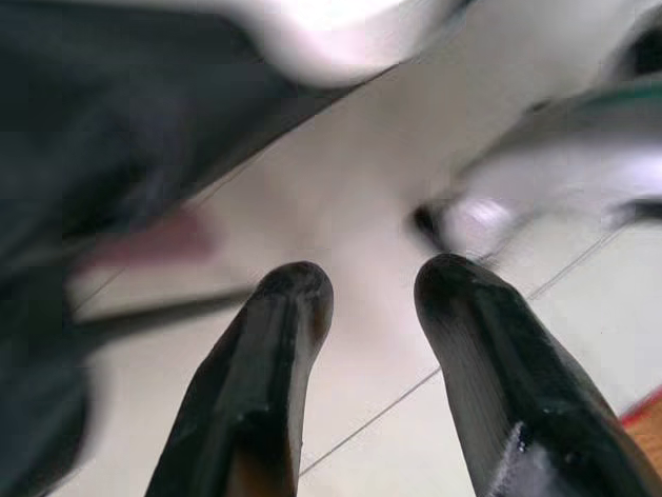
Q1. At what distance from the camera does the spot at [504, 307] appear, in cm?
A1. It's roughly 7.0 centimeters from the lens.

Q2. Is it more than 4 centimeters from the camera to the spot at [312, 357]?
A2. Yes.

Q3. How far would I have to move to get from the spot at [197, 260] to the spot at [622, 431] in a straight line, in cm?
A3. Roughly 78.7 centimeters.

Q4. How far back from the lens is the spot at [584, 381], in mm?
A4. Roughly 62 millimeters from the viewpoint.

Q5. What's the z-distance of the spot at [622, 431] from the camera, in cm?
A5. Maybe 6.0 centimeters.

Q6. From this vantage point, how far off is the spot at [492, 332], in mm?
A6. Estimated at 67 millimeters.

